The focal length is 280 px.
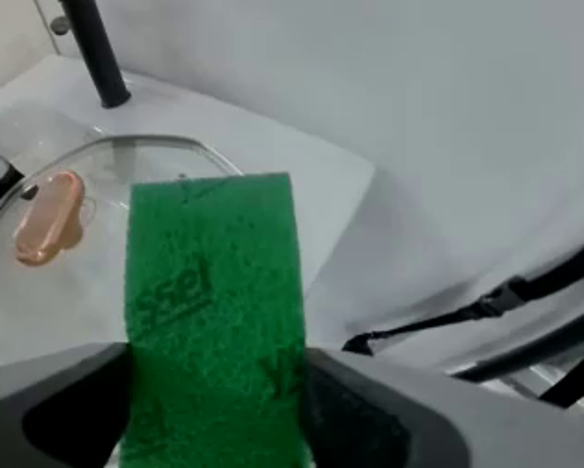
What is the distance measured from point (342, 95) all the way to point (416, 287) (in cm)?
27.6

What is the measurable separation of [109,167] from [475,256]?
0.416 m

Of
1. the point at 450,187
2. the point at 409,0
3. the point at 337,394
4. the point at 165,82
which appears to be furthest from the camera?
the point at 165,82

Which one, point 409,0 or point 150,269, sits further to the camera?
point 409,0

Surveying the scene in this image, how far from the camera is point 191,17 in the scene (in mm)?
252

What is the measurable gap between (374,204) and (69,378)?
1.041 feet

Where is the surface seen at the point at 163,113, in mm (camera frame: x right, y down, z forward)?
(-158, -154, 308)

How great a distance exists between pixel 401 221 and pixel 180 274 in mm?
279

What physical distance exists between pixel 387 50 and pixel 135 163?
0.269m

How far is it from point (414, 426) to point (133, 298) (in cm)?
9.9

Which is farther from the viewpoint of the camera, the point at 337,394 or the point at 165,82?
the point at 165,82

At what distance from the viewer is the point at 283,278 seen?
11.0 centimetres

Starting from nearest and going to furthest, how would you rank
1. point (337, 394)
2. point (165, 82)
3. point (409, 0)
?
1. point (337, 394)
2. point (409, 0)
3. point (165, 82)

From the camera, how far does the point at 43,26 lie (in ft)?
1.243

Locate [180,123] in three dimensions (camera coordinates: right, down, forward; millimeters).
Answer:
(-130, -134, 300)

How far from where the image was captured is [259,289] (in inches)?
4.21

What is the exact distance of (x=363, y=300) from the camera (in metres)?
0.490

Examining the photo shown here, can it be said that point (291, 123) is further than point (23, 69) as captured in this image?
No

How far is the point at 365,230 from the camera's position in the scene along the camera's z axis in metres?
0.369

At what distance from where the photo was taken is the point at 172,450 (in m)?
0.093

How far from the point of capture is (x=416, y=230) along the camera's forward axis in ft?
1.046

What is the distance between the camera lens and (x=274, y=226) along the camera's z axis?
0.111m

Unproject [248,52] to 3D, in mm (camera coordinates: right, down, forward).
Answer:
(-37, -188, 255)
